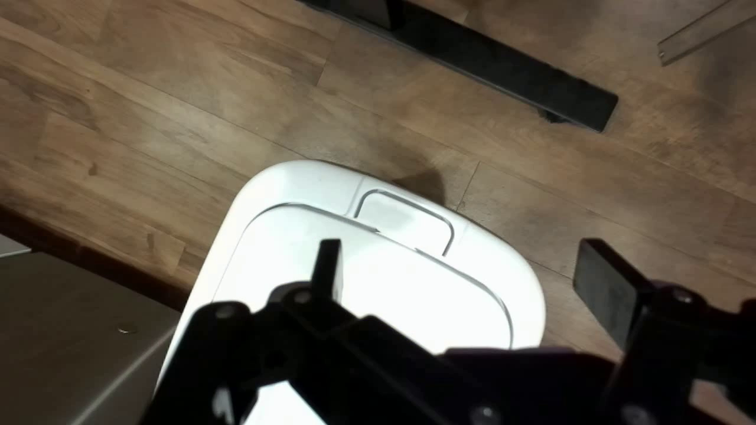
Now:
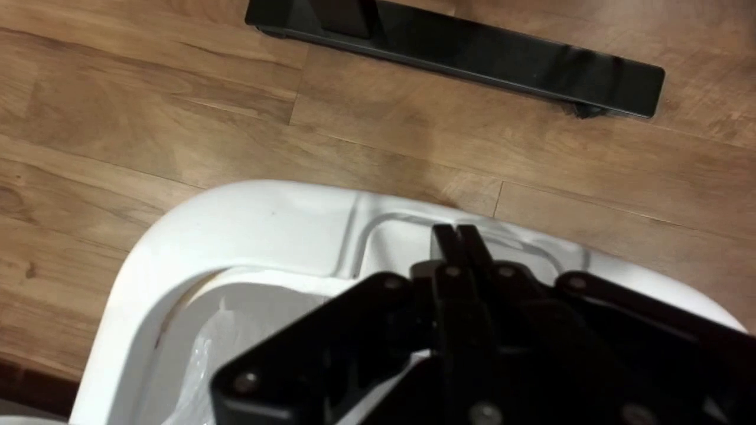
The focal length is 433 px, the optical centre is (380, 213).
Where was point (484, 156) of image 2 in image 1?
[468, 139]
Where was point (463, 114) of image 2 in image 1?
[458, 102]
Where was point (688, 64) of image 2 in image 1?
[645, 92]
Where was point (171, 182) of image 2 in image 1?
[214, 116]
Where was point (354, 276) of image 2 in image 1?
[355, 217]
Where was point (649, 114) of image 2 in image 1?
[600, 130]
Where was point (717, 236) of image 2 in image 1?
[633, 232]
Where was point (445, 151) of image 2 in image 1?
[438, 129]
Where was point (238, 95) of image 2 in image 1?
[278, 54]
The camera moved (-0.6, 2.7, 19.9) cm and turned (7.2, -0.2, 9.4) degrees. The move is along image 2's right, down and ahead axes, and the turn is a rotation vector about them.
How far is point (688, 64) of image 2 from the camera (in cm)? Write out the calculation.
Same point in image 1: (645, 92)
Lens distortion: small
Without the rotation = (645, 92) rotated by (-7.2, 0.2, -9.4) degrees = (620, 109)
Shift in x = 620 - 688 = -68 px
Pixels from centre = 620 - 380 = 240 px
Depth = (focal length × move right - pixels from centre × move ahead) / shift = (433 × (-0.6) - 240 × 19.9) / (-68) = (-259.8 - 4776) / (-68) = -5035.8 / (-68) = 74.1 cm
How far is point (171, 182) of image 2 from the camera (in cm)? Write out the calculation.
Same point in image 1: (214, 116)
Lens distortion: small
Without the rotation = (214, 116) rotated by (-7.2, 0.2, -9.4) degrees = (209, 199)
Shift in x = 209 - 171 = 38 px
Pixels from centre = 209 - 380 = -171 px
Depth = (focal length × move right - pixels from centre × move ahead) / shift = (433 × (-0.6) - (-171) × 19.9) / 38 = (-259.8 - (-3402.9)) / 38 = 3143.1 / 38 = 82.7 cm
